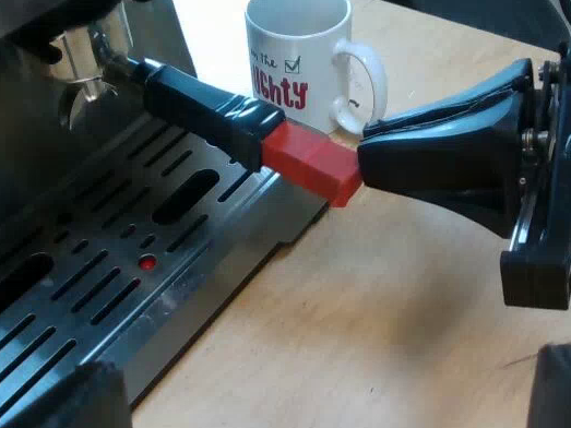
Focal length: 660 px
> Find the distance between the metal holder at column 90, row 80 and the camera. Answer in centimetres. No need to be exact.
34cm from the camera.
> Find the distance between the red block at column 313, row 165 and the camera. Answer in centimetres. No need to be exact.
29cm from the camera.
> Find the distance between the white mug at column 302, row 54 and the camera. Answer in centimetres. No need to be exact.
48cm from the camera.
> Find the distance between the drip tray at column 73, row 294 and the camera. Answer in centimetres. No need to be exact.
37cm from the camera.
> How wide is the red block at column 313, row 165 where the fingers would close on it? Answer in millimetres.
I'd estimate 25mm.
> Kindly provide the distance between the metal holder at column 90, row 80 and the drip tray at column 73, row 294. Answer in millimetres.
Around 118mm, point to point.
